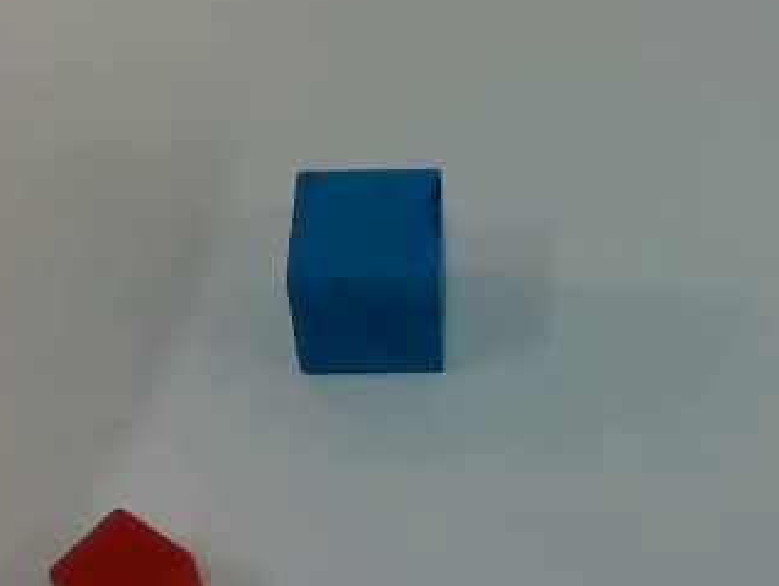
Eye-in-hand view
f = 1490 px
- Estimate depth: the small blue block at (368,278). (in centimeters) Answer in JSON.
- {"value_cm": 47.0}
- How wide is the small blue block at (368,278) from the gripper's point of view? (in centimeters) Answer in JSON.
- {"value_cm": 4.9}
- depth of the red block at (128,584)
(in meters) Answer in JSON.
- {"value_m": 0.426}
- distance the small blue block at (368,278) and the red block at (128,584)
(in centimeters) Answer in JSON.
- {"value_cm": 11.9}
